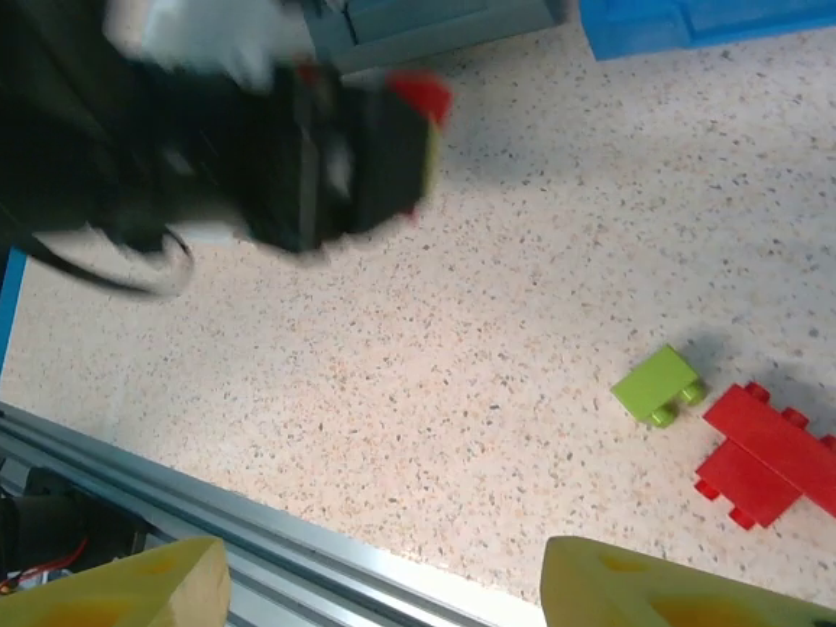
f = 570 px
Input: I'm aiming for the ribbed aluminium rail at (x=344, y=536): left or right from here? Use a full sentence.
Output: For alignment with the ribbed aluminium rail at (x=344, y=536), the direction of travel is left.
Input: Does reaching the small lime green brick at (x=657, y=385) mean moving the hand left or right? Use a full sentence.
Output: To center on the small lime green brick at (x=657, y=385), the arm must translate right.
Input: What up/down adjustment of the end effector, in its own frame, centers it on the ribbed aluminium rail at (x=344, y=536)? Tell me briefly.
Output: It's 19.1 cm down.
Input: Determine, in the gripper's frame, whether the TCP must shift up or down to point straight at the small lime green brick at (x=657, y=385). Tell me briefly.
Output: The gripper should go down.
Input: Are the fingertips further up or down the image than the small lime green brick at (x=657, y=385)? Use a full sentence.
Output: In the image, the fingertips appear further down.
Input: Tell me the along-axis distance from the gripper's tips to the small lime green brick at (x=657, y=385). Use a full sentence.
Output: To be level with the small lime green brick at (x=657, y=385), the gripper must still advance 14.4 cm.
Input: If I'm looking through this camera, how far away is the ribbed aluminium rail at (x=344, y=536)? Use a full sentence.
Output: From the lens, the ribbed aluminium rail at (x=344, y=536) is about 35.9 cm away.
